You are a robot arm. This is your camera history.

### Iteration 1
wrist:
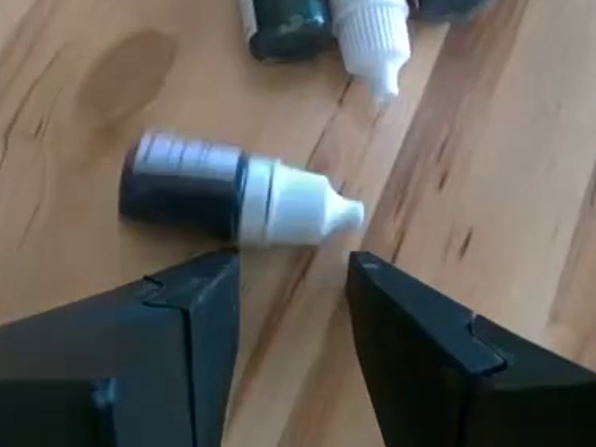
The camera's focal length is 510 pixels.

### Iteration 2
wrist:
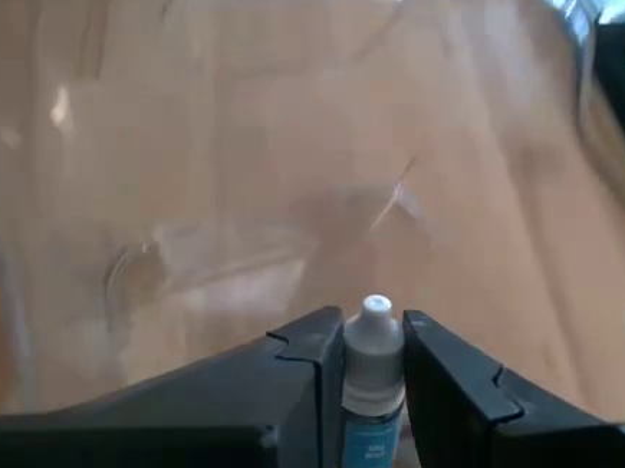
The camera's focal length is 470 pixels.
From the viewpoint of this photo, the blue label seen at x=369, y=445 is 3.9 in away.
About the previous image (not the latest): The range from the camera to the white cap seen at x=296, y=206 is 4.0 in.
